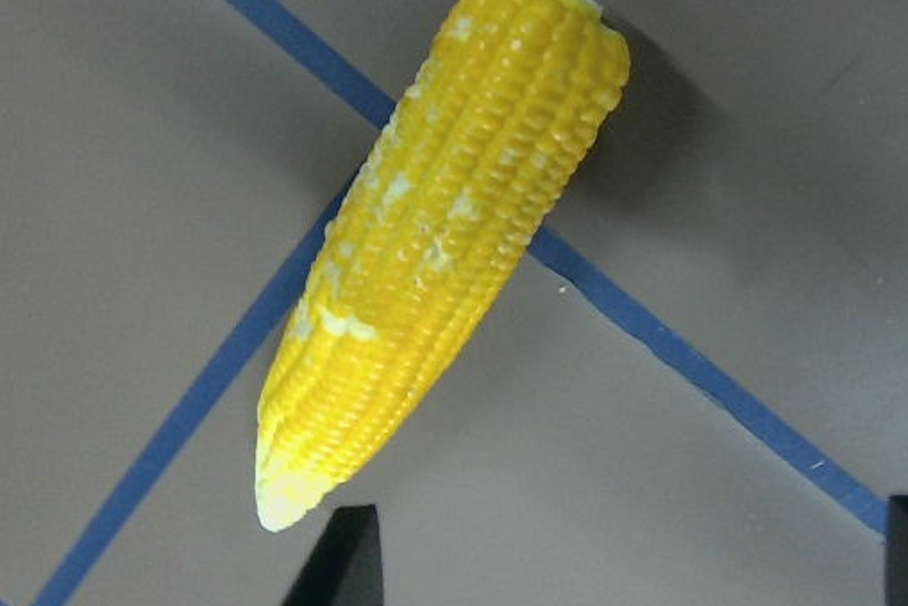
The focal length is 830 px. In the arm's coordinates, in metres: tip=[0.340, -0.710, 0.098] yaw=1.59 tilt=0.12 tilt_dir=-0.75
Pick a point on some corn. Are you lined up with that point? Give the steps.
Corn: at (442, 238)
Going straight down, the gripper lands at: (630, 338)
Error right in the image ≈ -0.046 m
Error up in the image ≈ 0.044 m
Image right, in the arm's axes = (cos(yaw), sin(yaw)) = (cos(1.59), sin(1.59)) = (-0.019, 1.000)
Image up, in the arm's axes = (-sin(yaw), cos(yaw)) = (-1.000, -0.019)
Move = error right × image right + error up × image up = -0.046 × (-0.019, 1.000) + 0.044 × (-1.000, -0.019) = (-0.043, -0.047) m
Goal = tip + move = (0.340, -0.710) + (-0.043, -0.047) = (0.297, -0.757) m
Length of the move = √((-0.043)² + (-0.047)²) = 0.064 m
Lined up (within 0.02 m)? 0.064 ≥ 0.02, so no
